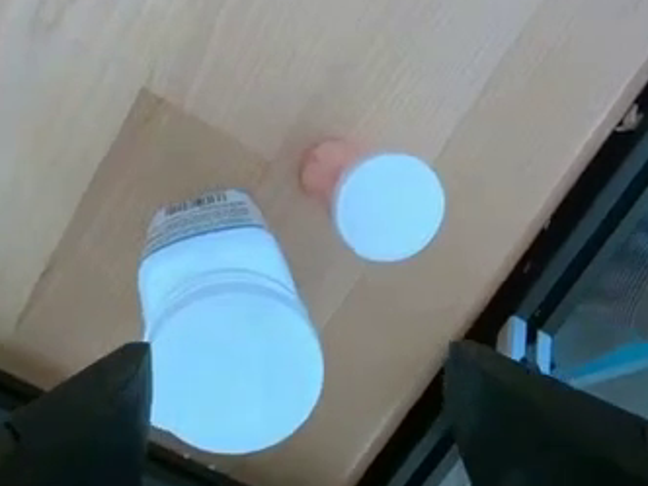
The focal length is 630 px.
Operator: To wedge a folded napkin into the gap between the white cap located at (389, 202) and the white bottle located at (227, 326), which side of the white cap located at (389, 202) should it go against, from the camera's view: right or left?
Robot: left
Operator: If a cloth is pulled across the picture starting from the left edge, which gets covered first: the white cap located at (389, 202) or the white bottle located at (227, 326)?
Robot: the white bottle
